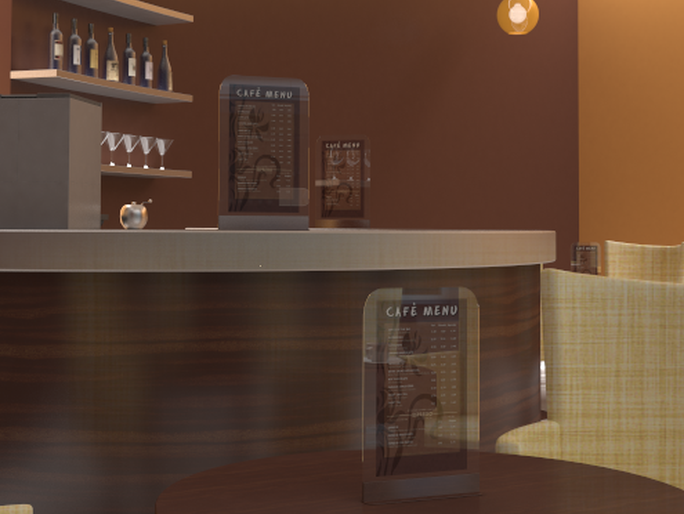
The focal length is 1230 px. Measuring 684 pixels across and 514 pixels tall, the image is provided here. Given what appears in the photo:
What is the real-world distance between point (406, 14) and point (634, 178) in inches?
90.0

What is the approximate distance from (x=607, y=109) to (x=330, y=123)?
2.70m

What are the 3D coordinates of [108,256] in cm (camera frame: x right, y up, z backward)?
(-56, 0, -293)

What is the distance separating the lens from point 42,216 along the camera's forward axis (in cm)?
304

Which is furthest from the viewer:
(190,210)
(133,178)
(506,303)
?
(190,210)

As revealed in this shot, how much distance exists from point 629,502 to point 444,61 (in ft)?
23.9

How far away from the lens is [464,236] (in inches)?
133

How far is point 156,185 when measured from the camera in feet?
22.6

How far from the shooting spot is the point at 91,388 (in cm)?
299

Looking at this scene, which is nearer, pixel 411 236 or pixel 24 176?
pixel 24 176

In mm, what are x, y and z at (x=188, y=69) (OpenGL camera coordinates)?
(-900, 1098, -7114)

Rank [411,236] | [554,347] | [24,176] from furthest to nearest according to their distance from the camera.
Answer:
[411,236] > [24,176] > [554,347]

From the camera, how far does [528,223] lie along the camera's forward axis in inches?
381

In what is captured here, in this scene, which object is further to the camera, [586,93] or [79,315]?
[586,93]

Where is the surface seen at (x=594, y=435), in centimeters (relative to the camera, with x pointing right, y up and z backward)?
(57, -40, -283)

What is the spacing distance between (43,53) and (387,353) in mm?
4411

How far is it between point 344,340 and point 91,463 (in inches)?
27.6

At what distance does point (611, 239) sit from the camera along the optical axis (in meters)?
9.77

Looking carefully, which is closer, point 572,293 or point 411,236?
point 572,293

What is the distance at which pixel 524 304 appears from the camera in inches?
150

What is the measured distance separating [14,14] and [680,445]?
158 inches

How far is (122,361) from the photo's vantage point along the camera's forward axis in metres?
2.99

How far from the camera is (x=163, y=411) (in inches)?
119
